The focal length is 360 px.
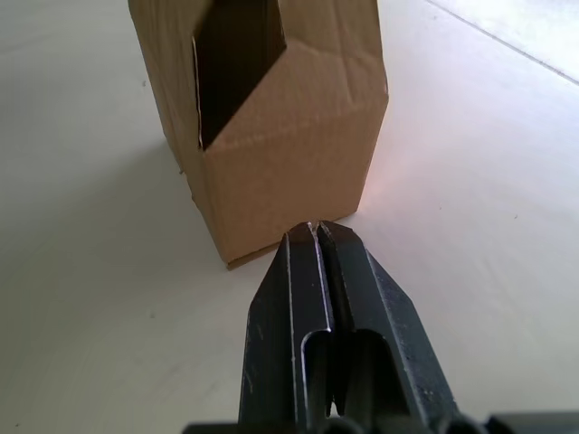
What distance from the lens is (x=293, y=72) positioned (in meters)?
0.102

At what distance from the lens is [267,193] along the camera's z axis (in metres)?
0.127

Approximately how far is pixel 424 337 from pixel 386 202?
0.102m

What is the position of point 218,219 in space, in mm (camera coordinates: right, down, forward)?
(-25, 1, 128)

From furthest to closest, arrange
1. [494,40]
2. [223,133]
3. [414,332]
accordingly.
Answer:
[494,40] → [223,133] → [414,332]

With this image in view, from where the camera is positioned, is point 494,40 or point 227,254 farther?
point 494,40

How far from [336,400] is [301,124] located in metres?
0.078

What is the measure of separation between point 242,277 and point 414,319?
9.0 cm

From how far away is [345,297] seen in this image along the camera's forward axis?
0.064m

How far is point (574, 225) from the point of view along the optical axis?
141 mm

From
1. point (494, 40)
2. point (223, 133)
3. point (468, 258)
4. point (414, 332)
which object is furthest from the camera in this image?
point (494, 40)

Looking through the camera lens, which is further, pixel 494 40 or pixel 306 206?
pixel 494 40

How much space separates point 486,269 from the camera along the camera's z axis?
13.5 cm

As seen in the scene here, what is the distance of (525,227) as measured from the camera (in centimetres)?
14.4

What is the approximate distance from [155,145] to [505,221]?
175 mm

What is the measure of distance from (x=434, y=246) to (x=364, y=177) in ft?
0.131

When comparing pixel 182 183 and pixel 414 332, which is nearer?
pixel 414 332

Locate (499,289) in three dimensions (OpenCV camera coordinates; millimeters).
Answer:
(78, 27, 130)

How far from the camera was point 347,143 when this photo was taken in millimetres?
128

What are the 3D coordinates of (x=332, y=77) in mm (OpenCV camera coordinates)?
(14, -43, 108)

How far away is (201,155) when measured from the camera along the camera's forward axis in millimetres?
105

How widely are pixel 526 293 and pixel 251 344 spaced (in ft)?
0.375

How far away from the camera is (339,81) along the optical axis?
0.360ft
